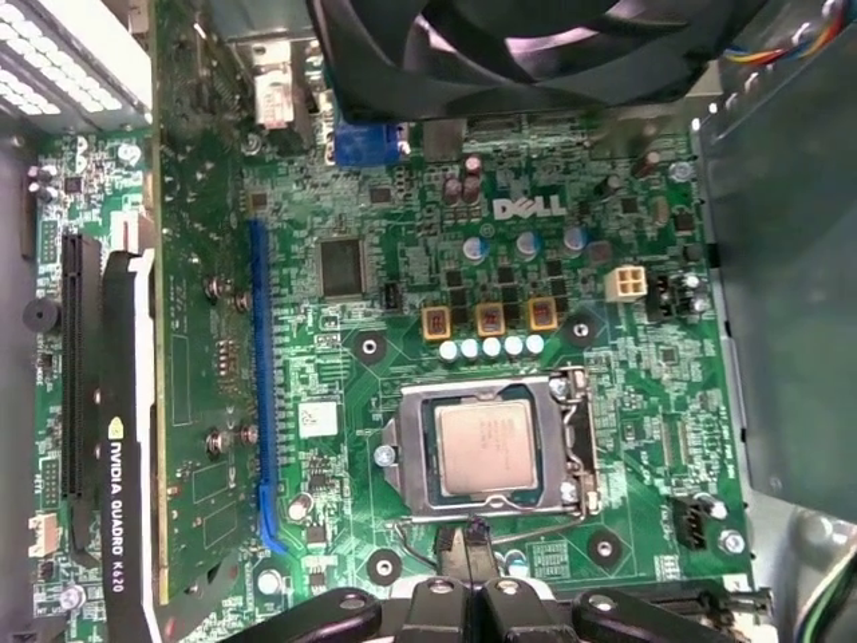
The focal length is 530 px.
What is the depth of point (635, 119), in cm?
17.0
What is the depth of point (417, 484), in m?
0.18
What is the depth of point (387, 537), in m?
0.18
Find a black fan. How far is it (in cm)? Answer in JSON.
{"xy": [406, 59], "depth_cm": 13.1}
